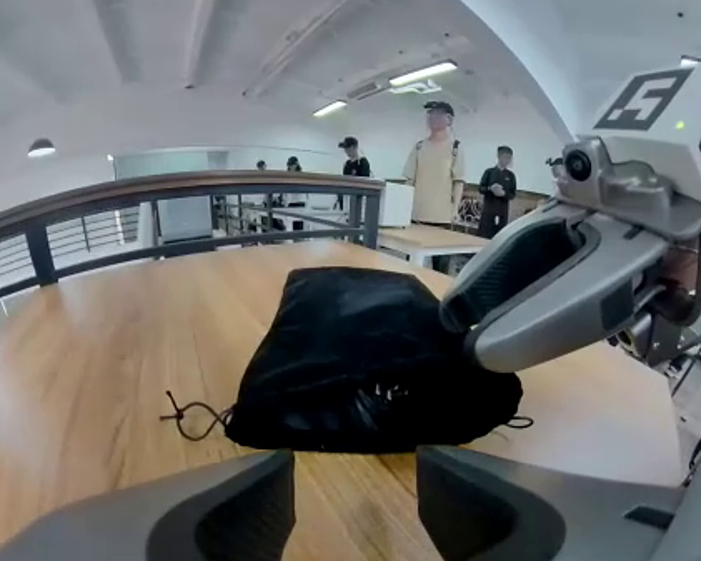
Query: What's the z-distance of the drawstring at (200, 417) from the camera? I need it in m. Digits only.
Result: 0.173
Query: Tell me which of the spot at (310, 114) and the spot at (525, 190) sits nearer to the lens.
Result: spot at (525, 190)
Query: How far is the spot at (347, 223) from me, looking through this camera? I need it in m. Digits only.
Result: 1.362
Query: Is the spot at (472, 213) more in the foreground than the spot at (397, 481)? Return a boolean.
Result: false
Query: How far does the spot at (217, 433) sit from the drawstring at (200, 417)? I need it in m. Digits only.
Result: 0.026
